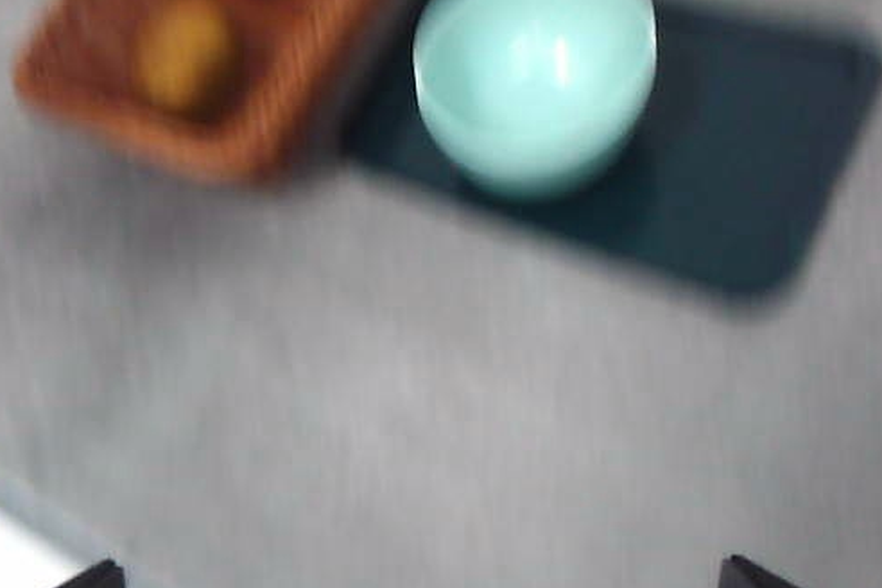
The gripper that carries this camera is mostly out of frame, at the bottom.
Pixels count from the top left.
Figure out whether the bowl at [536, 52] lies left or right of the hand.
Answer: The bowl at [536, 52]? right.
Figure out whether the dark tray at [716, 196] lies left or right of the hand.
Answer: The dark tray at [716, 196]? right.
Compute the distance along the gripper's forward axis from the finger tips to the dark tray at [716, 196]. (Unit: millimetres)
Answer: Roughly 322 mm.
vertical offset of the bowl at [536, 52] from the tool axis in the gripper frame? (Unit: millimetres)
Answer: It's 84 mm up.
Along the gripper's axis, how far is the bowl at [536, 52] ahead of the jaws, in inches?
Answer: The bowl at [536, 52] is 15.2 in ahead.
